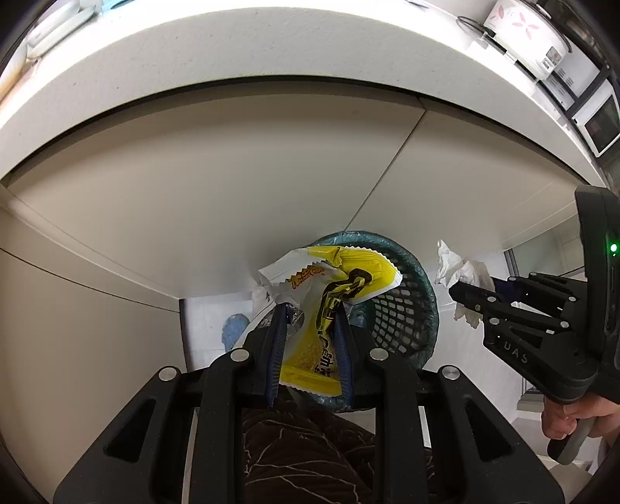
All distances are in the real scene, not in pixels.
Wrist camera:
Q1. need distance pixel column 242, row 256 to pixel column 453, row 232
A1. 43.1 centimeters or so.

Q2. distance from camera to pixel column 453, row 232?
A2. 44.5 centimeters, roughly.

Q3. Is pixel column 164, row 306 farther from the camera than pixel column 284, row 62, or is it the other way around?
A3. Probably pixel column 164, row 306.

